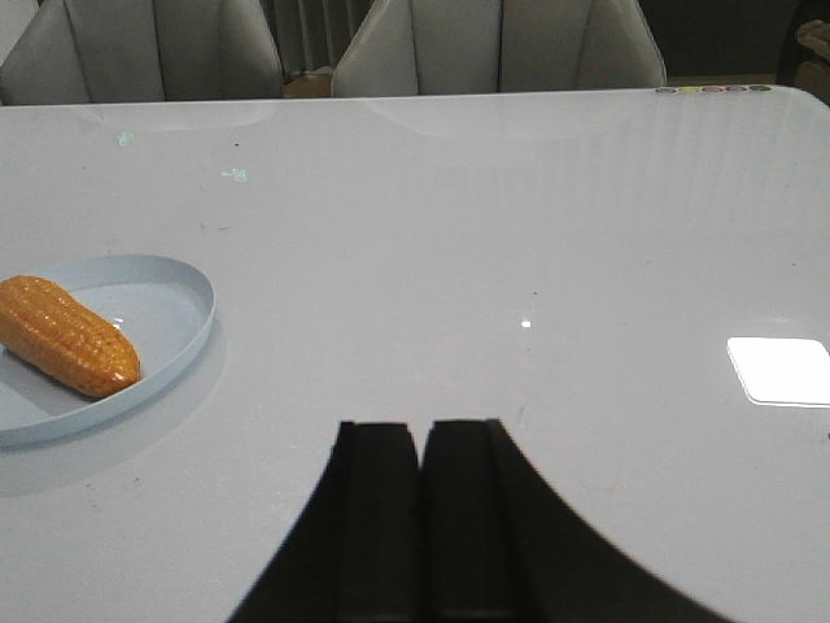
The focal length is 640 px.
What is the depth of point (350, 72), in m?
0.943
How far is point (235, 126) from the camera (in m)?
0.799
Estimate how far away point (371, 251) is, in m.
0.505
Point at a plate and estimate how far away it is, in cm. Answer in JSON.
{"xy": [153, 297], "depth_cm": 46.7}
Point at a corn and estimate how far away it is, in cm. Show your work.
Pixel: (47, 327)
Edge pixels: (41, 370), (85, 308)
Apparent size = sqrt((85 - 41)^2 + (370 - 308)^2) = 76 px
Actual size: about 4.3 cm
Distance from the camera = focal length * actual size / apparent size = 640 * 4.3 / 76 = 36.2 cm
